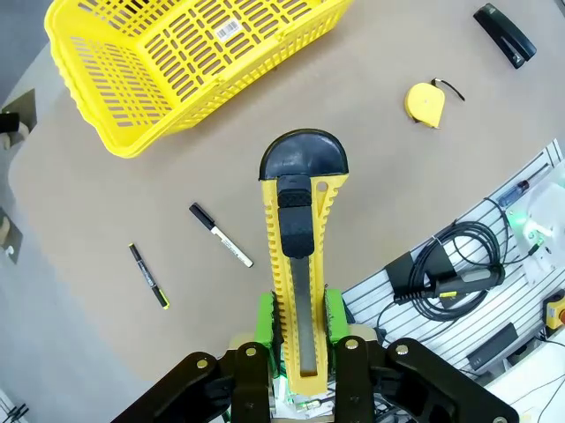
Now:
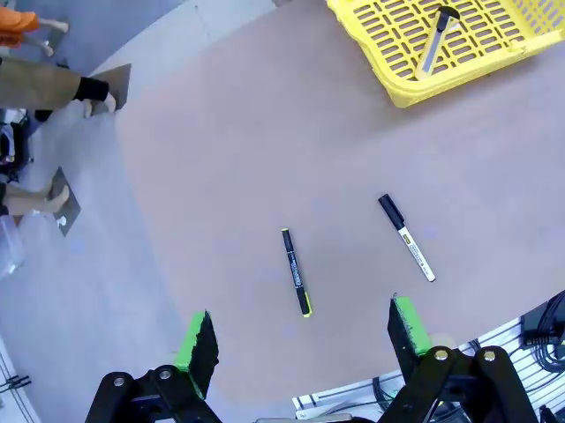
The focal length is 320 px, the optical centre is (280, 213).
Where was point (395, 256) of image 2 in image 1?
[215, 251]
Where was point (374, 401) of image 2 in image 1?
hidden
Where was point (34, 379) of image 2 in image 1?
[31, 405]
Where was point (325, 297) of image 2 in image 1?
[174, 291]
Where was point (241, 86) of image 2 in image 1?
[78, 135]
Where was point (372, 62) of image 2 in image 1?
[103, 134]
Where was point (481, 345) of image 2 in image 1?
[352, 304]
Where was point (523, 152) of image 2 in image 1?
hidden
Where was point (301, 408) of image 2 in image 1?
hidden
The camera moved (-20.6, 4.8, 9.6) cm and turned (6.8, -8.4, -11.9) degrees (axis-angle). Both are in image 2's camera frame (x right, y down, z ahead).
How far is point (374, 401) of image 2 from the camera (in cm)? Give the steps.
Match in image 1: hidden, so can't triangulate
Depth ≈ 55.5 cm
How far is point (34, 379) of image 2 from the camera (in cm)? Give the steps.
Match in image 1: (31, 405)
Lens distortion: too large to triangulate
Depth ≈ 216.6 cm
